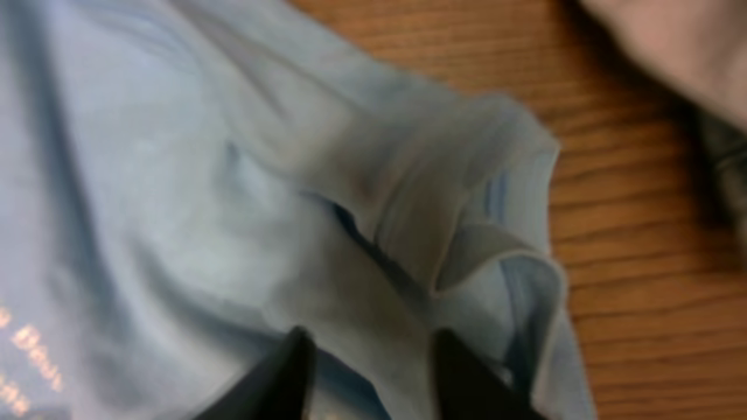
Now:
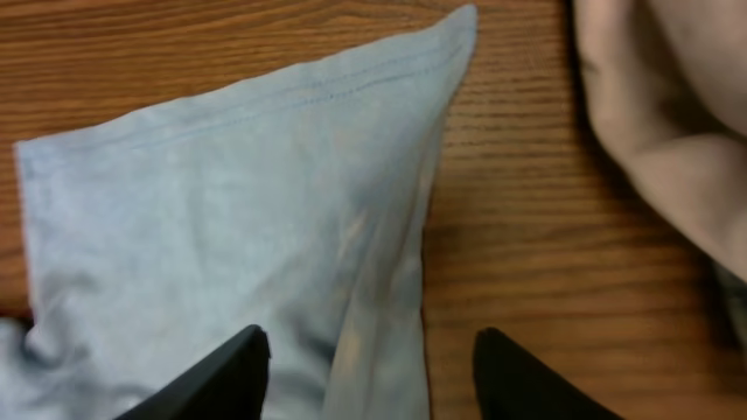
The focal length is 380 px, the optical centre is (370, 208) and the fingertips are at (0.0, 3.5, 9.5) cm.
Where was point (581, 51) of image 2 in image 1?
out of view
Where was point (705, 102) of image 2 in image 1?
out of view
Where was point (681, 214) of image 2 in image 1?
[673, 63]
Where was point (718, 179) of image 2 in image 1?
[712, 14]
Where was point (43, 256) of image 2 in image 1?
out of view
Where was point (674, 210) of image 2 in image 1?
[665, 60]
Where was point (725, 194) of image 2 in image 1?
[722, 29]
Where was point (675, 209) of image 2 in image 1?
[667, 58]
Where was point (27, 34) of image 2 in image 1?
out of view
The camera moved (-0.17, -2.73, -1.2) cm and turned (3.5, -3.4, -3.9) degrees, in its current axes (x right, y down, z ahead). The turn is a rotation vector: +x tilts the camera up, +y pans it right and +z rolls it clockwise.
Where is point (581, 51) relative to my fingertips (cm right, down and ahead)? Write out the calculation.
Match in image 1: out of view, so can't triangulate
Depth ≈ 12.2 cm
Right of the camera = (x - centre x) · depth / focal length = (581 - 370) · 12.2 / 380 = 6.8 cm
Down from the camera = (y - centre y) · depth / focal length = (51 - 208) · 12.2 / 380 = -5.0 cm
Offset = (right, down, depth) - fingertips = (6.8, -5.0, 12.2) - (0.0, 3.5, 9.5) = (6.8, -8.5, 2.7) cm
Between the fingers? no
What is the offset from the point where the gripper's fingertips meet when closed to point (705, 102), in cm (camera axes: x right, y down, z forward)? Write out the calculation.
Match in image 1: out of view, so can't triangulate
Depth ≈ 9.2 cm
Right of the camera = (x - centre x) · depth / focal length = (705 - 370) · 9.2 / 380 = 8.1 cm
Down from the camera = (y - centre y) · depth / focal length = (102 - 208) · 9.2 / 380 = -2.6 cm
Offset = (right, down, depth) - fingertips = (8.1, -2.6, 9.2) - (0.0, 3.5, 9.5) = (8.1, -6.1, -0.3) cm
Between the fingers? no
